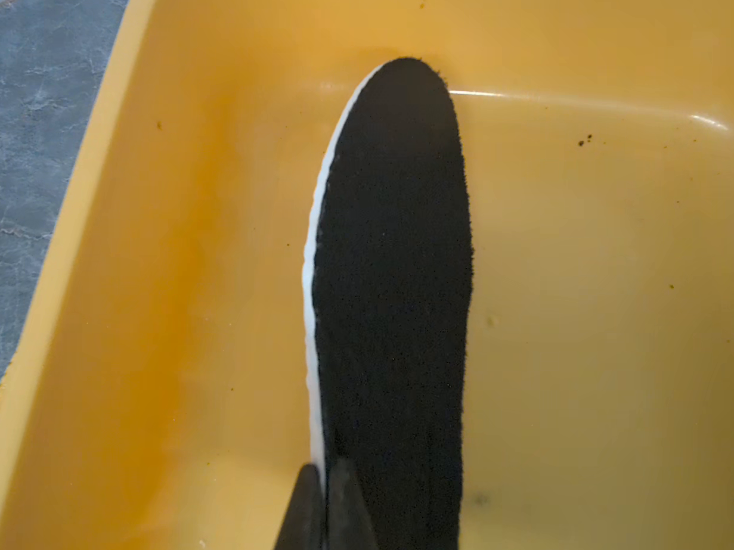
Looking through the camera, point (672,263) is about 16.9cm away.
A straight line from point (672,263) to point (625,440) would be 6.6cm long.
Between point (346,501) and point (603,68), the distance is 17.4cm.
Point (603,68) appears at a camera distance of 16.7cm.
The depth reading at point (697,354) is 16.1cm.
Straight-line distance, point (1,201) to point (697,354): 28.8cm.
